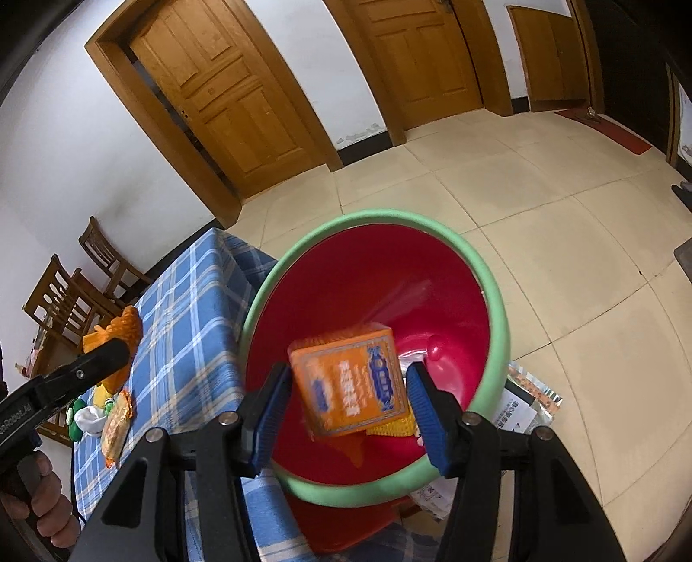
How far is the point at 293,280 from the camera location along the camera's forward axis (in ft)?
0.95

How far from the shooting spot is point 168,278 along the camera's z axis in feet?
1.22

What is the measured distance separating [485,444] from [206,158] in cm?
231.7

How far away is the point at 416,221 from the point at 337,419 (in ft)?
0.56

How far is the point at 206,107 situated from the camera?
1320 mm

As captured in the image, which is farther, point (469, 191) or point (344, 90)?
point (344, 90)

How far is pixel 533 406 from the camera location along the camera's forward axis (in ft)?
0.94

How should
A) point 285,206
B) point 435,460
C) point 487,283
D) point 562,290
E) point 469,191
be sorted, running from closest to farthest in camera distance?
point 435,460, point 487,283, point 562,290, point 469,191, point 285,206

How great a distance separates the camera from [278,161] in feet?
5.69

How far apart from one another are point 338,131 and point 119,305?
81.68 inches

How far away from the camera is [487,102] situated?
54.61 inches

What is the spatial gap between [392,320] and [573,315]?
0.60 meters

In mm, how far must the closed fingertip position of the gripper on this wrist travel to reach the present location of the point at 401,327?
274

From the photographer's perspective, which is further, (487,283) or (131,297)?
(131,297)

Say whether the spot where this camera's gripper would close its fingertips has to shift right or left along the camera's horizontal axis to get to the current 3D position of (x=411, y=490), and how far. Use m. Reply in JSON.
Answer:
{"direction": "right", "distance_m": 0.034}

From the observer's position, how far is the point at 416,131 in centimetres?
154.7

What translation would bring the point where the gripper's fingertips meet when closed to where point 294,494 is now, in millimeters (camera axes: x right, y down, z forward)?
(-34, 86, 4)

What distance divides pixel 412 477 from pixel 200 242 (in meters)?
0.43

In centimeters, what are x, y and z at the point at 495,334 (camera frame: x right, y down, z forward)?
(8.7, 2.0, 13.7)

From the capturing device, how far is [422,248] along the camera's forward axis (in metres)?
0.24

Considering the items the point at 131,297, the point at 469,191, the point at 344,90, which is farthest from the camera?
the point at 131,297

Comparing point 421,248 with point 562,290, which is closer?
point 421,248

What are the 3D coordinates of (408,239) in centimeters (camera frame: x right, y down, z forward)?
(5.7, -5.7, 23.7)

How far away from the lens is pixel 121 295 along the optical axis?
2024mm

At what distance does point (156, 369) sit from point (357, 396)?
0.842 ft

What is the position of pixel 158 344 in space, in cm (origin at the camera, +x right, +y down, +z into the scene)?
(-23.0, 5.4, 26.4)

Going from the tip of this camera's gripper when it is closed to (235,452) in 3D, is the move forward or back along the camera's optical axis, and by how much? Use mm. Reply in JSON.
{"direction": "back", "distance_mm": 63}
